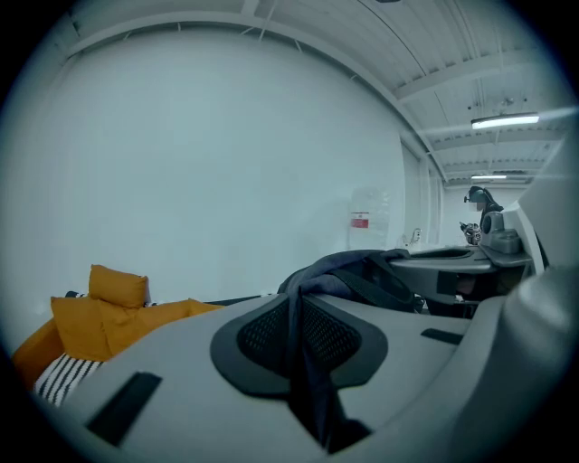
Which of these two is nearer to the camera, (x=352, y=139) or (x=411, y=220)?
(x=352, y=139)

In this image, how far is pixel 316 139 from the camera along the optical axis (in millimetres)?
828

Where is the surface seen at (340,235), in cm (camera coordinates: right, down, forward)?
(36.8, 4.3, 98.0)

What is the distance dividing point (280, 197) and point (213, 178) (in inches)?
14.46

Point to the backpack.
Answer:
(362,269)

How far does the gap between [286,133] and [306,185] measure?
0.353m

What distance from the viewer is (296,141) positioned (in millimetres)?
768

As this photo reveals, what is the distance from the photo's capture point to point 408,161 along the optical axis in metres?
1.850

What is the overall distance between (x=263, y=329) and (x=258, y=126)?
2.952 ft

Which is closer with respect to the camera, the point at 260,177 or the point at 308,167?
the point at 260,177

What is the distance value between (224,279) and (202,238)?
0.247m

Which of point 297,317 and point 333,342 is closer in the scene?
point 333,342

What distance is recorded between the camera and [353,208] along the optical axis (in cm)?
87.1

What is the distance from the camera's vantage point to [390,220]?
4.271 feet

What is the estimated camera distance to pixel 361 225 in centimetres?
80.5

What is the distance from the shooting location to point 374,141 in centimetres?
113.0

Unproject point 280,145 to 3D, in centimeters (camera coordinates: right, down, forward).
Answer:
(-6.6, -50.1, 72.8)

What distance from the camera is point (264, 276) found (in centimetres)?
75.4
